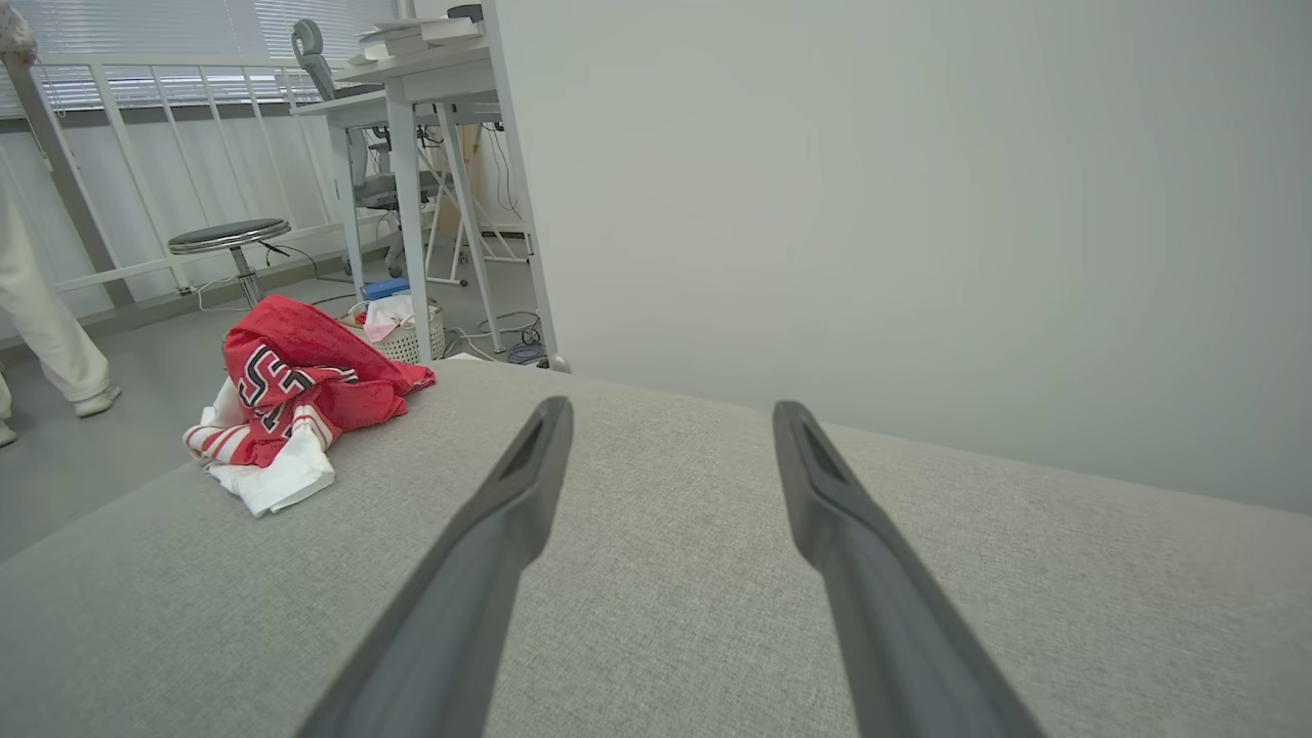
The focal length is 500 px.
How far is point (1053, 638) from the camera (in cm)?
22.3
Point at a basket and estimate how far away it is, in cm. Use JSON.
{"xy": [403, 346], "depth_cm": 149.1}
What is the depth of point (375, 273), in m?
2.782
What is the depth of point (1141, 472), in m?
0.498
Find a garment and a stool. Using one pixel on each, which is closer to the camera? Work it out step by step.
Garment: pixel (312, 387), depth: about 40.0 cm
Stool: pixel (230, 237), depth: about 148.9 cm
Comparison: 40.0 < 148.9
Closer: garment
